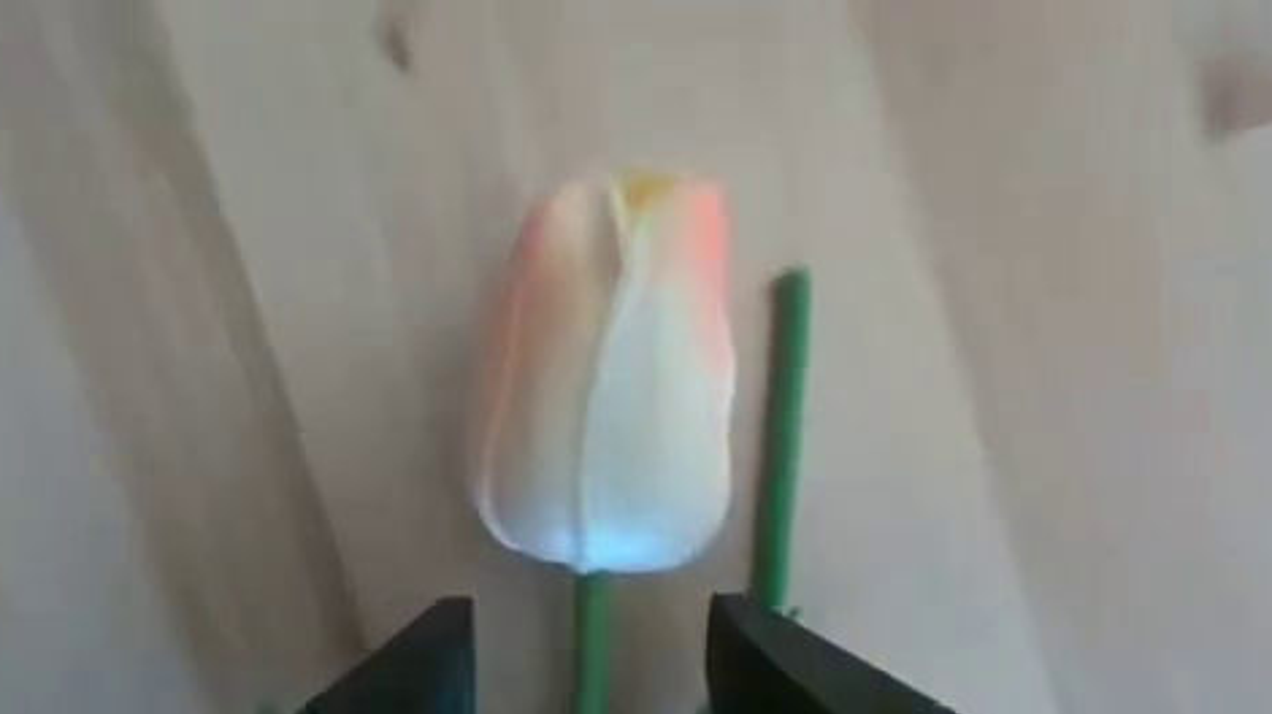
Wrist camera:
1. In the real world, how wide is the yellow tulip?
36 mm
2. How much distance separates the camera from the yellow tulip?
116 mm
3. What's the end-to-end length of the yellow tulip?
53 mm
